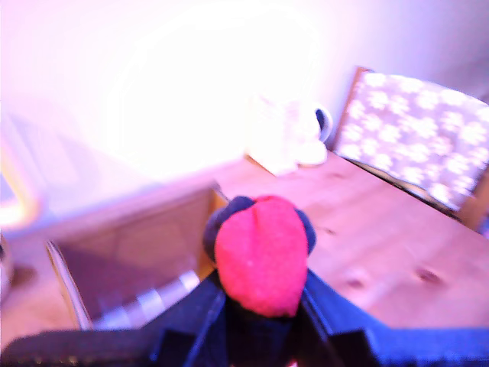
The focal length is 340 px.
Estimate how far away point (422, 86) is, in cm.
62.2
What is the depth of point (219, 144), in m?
0.607
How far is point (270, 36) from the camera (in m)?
0.561
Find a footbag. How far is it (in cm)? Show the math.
Pixel: (260, 252)
Edges: (215, 256), (308, 256)
Size in pixels = 308 - 215 = 93 px
Physical size ≈ 2.5 cm
Depth = focal length × physical size / size in pixels = 340 × 2.5 / 93 = 9.1 cm
